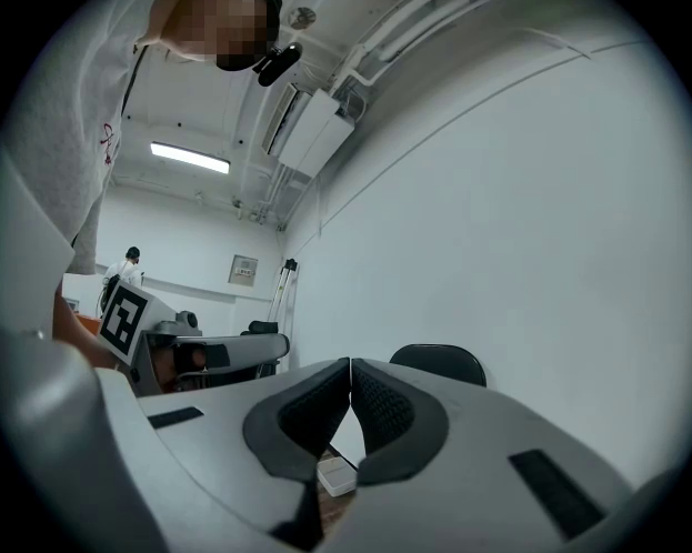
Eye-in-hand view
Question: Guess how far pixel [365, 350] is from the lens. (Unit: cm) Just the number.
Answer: 95.5

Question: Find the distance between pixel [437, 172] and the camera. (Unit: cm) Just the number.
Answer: 75.0

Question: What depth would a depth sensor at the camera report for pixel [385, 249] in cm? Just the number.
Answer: 98.4

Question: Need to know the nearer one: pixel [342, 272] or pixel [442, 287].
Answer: pixel [442, 287]

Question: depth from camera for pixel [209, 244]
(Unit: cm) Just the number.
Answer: 258.4

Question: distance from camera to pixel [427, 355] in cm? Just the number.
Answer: 61.5

